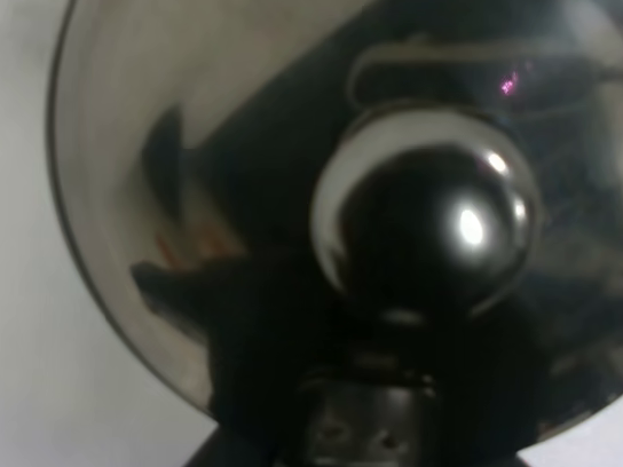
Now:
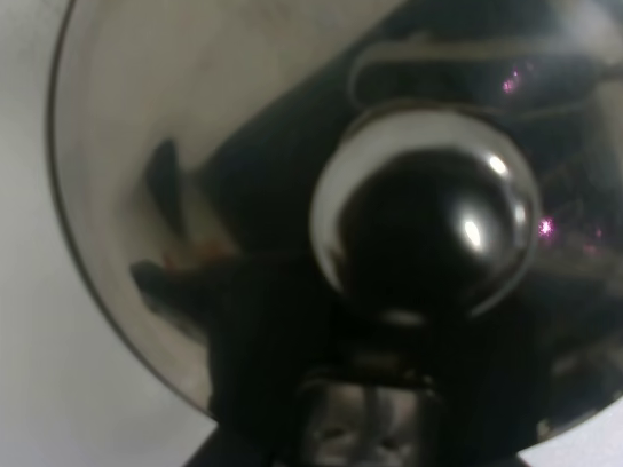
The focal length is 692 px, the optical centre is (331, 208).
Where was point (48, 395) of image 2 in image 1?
[107, 373]
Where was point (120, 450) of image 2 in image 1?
[168, 424]
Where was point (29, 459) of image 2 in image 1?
[86, 432]
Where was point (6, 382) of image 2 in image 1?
[71, 361]
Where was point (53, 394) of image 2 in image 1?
[111, 372]
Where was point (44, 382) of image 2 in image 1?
[104, 361]
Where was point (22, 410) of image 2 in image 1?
[83, 386]
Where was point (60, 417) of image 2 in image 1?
[116, 393]
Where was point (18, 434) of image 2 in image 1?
[79, 408]
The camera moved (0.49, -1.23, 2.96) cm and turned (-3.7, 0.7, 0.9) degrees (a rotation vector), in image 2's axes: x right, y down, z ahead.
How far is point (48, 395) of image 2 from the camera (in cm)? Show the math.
Same point in image 1: (107, 373)
Lens distortion: small
Without the rotation = (107, 373) rotated by (3.7, -0.7, -0.9) degrees = (103, 330)
Disparity in y = 330 - 395 = -65 px
Pixels from centre = 330 - 208 = 122 px
Depth = (focal length · move down - pixels from centre · move ahead) / disparity = (692 · (-1.23) - 122 · 2.96) / (-65) = (-851.16 - 361.12) / (-65) = -1212.28 / (-65) = 18.7 cm
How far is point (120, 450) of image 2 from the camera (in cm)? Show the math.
Same point in image 1: (168, 424)
Lens distortion: small
Without the rotation = (168, 424) rotated by (3.7, -0.7, -0.9) degrees = (165, 379)
Disparity in y = 379 - 450 = -71 px
Pixels from centre = 379 - 208 = 171 px
Depth = (focal length · move down - pixels from centre · move ahead) / disparity = (692 · (-1.23) - 171 · 2.96) / (-71) = (-851.16 - 506.16) / (-71) = -1357.32 / (-71) = 19.1 cm
